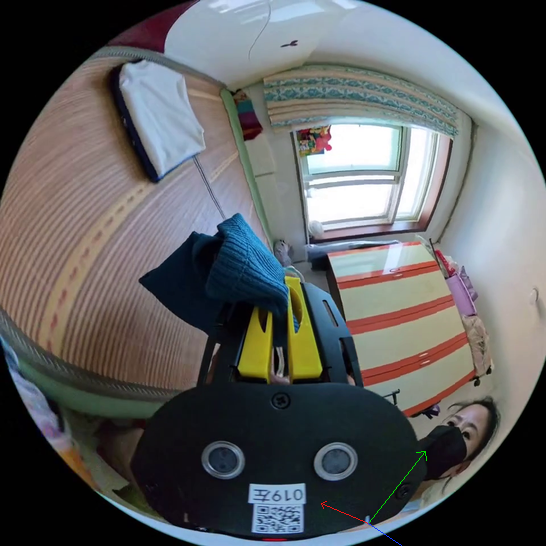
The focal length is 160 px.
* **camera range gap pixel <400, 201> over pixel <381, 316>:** 0.7 metres
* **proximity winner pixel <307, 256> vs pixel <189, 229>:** pixel <189, 229>
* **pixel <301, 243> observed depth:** 2.9 metres
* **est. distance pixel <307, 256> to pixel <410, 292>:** 1.8 metres
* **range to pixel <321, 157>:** 2.0 metres
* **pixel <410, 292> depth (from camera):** 1.9 metres
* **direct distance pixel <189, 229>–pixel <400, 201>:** 3.7 metres
